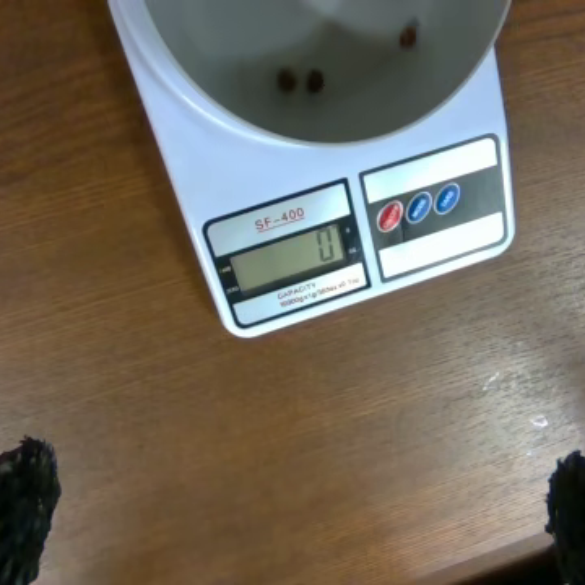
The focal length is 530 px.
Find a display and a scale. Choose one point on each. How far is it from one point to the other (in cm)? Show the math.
Display: at (309, 251), depth: about 24.6 cm
Scale: at (342, 186), depth: about 23.8 cm
Difference across the image: about 3.2 cm
Depth difference = 24.6 - 23.8 = 0.8 cm
Straight-line distance = sqrt(difference across the image^2 + depth difference^2) = sqrt(3.2^2 + 0.8^2) = 3.3 cm
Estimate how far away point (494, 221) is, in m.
0.260
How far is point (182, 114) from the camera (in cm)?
21.6
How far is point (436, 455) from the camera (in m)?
0.314
